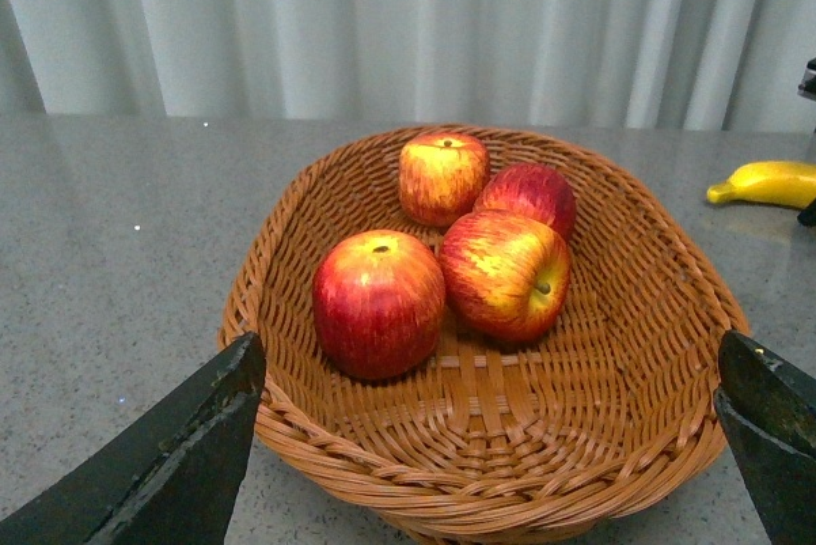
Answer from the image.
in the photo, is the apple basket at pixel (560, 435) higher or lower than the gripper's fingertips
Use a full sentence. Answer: In the photo, the apple basket at pixel (560, 435) appears lower than the gripper's fingertips.
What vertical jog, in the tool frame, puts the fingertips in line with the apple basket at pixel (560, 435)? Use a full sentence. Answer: In the gripper's frame, the vertical correction needed to align with the apple basket at pixel (560, 435) is 138 millimeters down.
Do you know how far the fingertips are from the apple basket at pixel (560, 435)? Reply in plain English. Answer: Straight-line range from the fingertips to the apple basket at pixel (560, 435): 172 millimeters.
